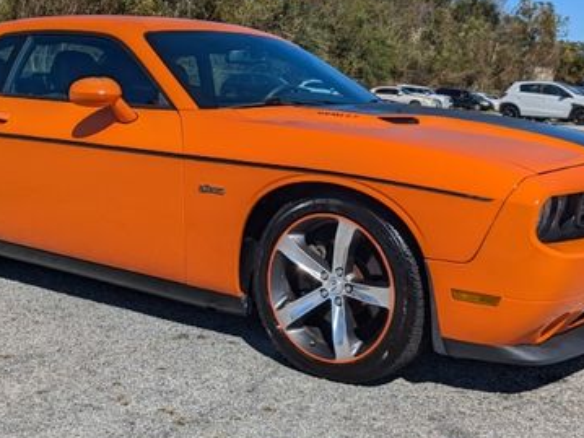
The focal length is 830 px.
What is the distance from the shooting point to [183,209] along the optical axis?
11.7 feet

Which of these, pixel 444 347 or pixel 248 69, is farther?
pixel 248 69

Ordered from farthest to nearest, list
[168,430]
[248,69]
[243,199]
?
[248,69] > [243,199] > [168,430]

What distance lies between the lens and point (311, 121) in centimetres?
346

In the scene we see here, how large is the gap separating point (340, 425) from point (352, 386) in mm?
354

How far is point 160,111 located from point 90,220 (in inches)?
24.8

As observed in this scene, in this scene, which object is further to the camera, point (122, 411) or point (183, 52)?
point (183, 52)

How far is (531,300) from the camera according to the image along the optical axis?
9.54 ft

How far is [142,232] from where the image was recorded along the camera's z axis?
3.68 metres

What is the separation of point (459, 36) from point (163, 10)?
30.6m

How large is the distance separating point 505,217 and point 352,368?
2.84 ft

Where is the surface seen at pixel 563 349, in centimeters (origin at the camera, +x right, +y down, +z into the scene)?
(100, 48, 313)

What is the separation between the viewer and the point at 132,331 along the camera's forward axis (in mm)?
3841

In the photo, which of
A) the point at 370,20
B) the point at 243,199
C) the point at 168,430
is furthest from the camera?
the point at 370,20

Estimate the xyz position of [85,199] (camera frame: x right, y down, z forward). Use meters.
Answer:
(-0.97, -0.09, 3.85)

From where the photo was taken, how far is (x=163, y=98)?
3704 mm

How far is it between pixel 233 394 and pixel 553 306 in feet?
3.98

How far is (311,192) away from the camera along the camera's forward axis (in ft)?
10.9

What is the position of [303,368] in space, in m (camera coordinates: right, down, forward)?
(0.04, 0.60, 3.39)

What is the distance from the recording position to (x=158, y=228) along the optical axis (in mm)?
3633

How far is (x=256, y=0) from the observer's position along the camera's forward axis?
3812cm

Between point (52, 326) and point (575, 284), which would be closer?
point (575, 284)

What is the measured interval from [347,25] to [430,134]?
46204mm
